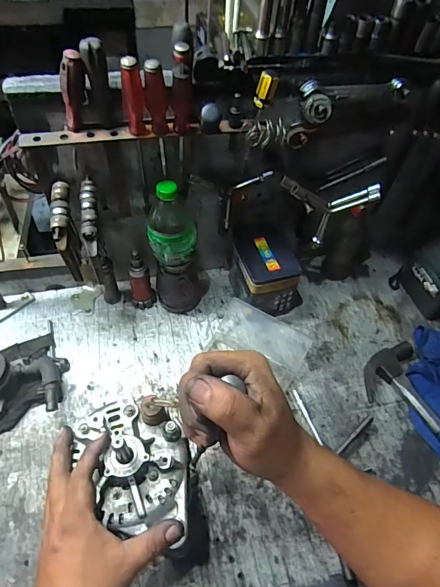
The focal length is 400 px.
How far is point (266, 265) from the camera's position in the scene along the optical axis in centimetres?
70.7

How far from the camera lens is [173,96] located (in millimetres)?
498

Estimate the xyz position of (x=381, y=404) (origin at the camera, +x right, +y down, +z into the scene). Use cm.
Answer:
(27.8, 19.0, 69.2)

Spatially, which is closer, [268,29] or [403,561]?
[403,561]

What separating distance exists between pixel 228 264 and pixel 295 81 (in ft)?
1.213

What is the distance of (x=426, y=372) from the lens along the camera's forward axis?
70.1 cm

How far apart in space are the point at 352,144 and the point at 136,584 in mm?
710

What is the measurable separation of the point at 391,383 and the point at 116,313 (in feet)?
1.714

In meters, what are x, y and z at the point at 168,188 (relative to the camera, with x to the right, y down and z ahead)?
(-0.077, -0.155, 0.594)

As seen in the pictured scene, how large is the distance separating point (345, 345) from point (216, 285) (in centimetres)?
27.8

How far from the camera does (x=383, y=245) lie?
2.845 ft

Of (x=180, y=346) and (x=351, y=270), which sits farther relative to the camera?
(x=351, y=270)

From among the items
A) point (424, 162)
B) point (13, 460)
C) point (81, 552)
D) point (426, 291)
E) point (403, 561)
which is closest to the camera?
point (403, 561)

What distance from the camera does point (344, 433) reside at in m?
0.659

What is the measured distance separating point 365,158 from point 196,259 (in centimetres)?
36.6

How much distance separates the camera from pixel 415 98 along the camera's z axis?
592mm

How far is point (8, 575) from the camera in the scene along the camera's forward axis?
0.524 metres

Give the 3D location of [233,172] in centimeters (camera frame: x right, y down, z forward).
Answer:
(2.1, -19.2, 63.9)

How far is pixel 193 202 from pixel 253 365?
43.9 cm

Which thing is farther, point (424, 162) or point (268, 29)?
point (424, 162)

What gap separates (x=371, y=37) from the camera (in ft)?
1.712

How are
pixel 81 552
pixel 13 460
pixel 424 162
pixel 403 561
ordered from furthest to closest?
pixel 424 162 → pixel 13 460 → pixel 81 552 → pixel 403 561

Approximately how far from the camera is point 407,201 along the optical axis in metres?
0.765
